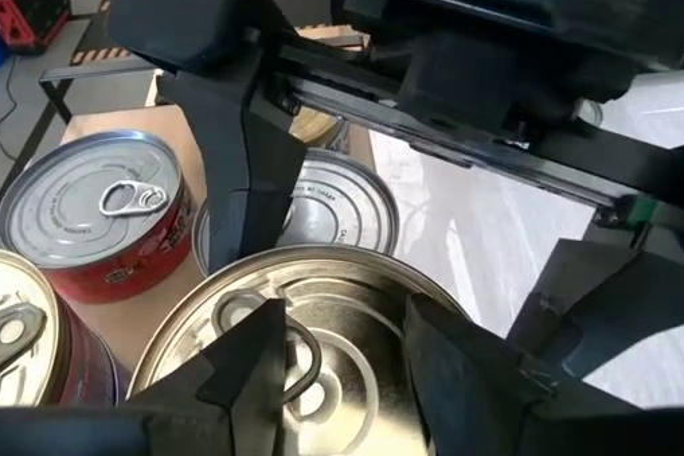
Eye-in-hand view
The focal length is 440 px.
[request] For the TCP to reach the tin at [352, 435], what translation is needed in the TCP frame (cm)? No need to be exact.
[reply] 0cm to the right / 2cm down / 2cm back.
